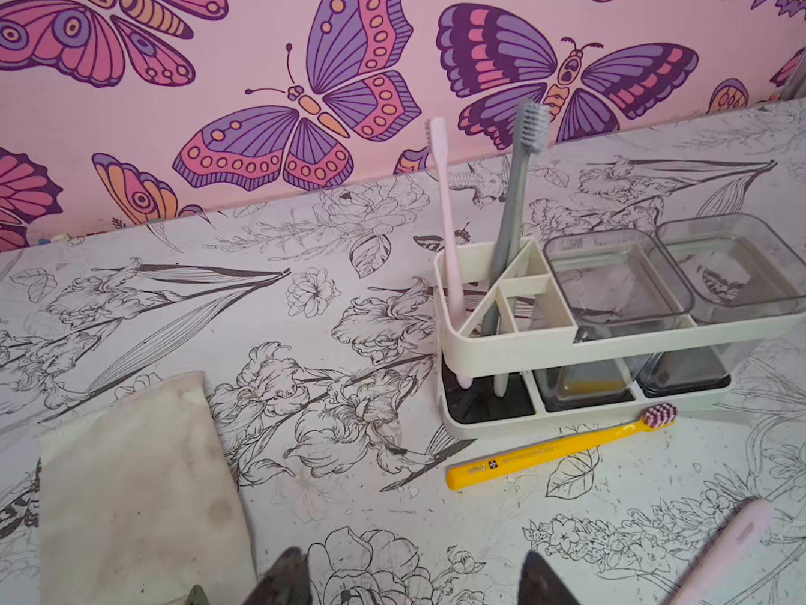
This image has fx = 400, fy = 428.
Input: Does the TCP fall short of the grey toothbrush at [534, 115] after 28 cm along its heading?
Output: no
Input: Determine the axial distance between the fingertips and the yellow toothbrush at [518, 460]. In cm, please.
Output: 16.4 cm
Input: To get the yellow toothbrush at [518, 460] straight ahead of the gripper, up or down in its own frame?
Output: down
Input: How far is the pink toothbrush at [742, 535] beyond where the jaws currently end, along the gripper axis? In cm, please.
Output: 11.6 cm
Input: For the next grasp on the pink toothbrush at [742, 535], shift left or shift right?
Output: right
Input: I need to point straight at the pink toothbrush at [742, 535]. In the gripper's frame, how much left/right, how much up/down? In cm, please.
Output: right by 21.1 cm, down by 13.1 cm
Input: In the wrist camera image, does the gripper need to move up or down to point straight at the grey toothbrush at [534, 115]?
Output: up
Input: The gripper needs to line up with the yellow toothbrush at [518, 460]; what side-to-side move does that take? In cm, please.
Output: right by 7.7 cm
